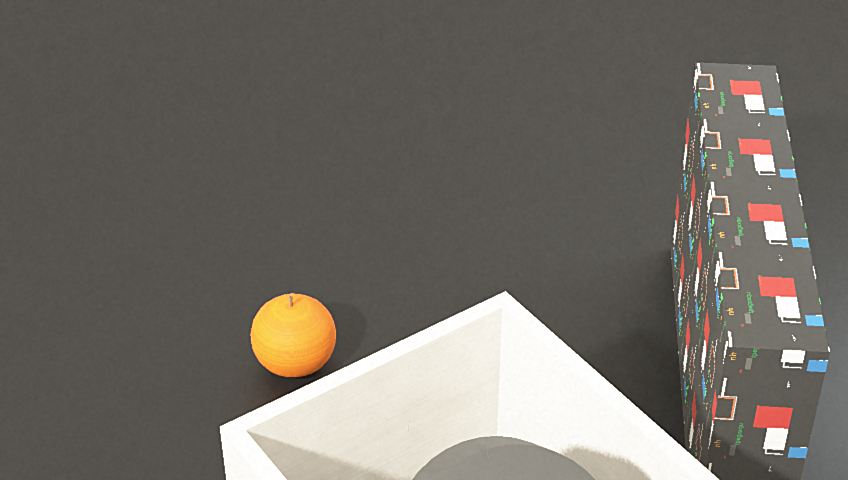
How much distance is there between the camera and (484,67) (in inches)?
56.58

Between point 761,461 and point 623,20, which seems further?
point 623,20

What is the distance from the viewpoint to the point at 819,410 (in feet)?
3.544

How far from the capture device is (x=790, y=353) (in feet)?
2.861

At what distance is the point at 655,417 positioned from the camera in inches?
42.32

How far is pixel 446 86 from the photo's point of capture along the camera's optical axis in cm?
141.1

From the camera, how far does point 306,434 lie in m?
0.866

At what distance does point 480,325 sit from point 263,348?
0.745 ft

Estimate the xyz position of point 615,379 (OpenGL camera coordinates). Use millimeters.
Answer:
(141, -103, -1105)

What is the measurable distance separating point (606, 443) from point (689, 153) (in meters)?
0.323

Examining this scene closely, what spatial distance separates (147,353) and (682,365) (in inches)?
15.69

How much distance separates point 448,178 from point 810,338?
1.581ft

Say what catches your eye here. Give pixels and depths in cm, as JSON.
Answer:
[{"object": "box", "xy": [744, 282], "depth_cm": 91.6}]

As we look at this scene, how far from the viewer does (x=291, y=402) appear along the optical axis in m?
0.849

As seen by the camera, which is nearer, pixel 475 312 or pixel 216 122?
pixel 475 312

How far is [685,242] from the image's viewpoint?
3.659 ft

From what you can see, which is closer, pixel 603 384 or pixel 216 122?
pixel 603 384

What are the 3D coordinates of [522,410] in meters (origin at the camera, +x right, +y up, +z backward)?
(0.062, -0.107, -0.940)
